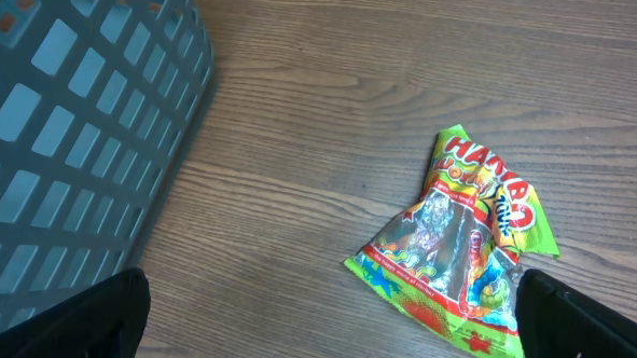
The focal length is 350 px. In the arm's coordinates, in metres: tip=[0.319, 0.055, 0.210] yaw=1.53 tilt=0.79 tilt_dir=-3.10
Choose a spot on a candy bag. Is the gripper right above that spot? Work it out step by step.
Candy bag: pixel (438, 262)
Going straight down, the gripper lands at: (346, 288)
Gap right in the image: about 0.071 m
Gap up in the image: about 0.019 m
Image right, in the arm's axes = (cos(yaw), sin(yaw)) = (cos(1.53), sin(1.53)) = (0.041, 0.999)
Image up, in the arm's axes = (-sin(yaw), cos(yaw)) = (-0.999, 0.041)
Move = gap right * image right + gap up * image up = 0.071 * (0.041, 0.999) + 0.019 * (-0.999, 0.041) = (-0.016, 0.072) m
New position = tip + move = (0.319, 0.055) + (-0.016, 0.072) = (0.303, 0.127) m
Length of the move = sqrt((-0.016)^2 + 0.072^2) = 0.074 m
Lined up (within 0.02 m)? 0.074 >= 0.02, so no
